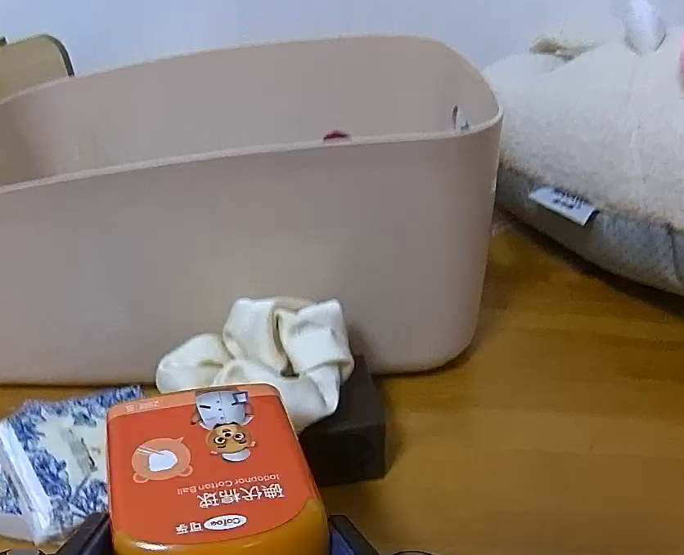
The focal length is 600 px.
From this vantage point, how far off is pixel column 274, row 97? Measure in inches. It's roughly 15.4 in from the lens.
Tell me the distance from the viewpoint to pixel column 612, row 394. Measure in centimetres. Maybe 26.4 cm.
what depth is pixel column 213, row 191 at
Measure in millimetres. Roughly 209 mm.
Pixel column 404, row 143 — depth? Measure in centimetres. 20.4 cm or so.
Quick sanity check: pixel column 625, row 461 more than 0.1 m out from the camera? yep
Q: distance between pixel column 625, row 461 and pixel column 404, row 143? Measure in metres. It's about 0.155 m.
